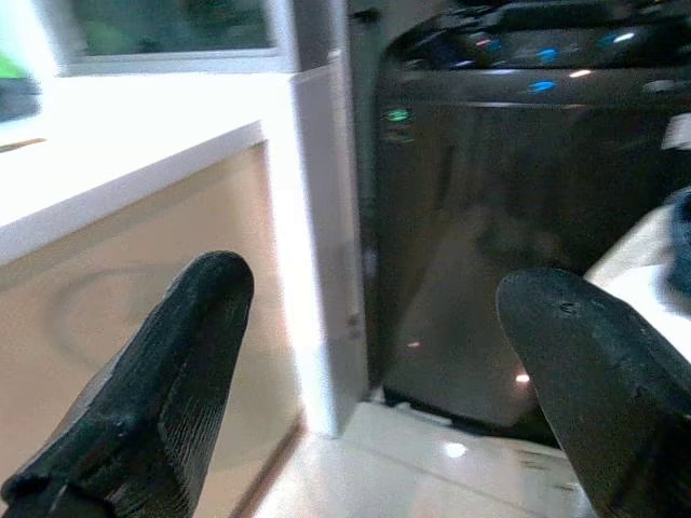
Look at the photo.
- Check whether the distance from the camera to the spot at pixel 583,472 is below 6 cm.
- no
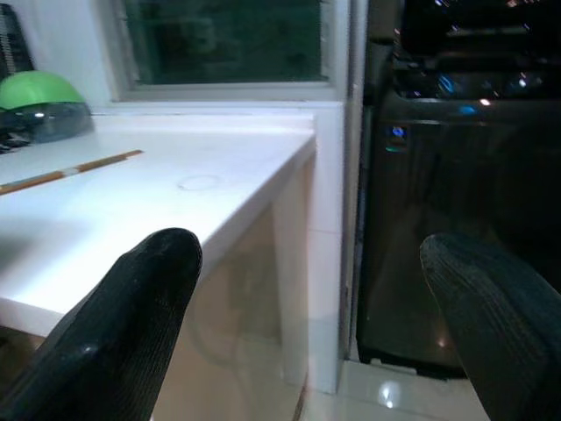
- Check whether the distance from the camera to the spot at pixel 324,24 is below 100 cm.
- yes
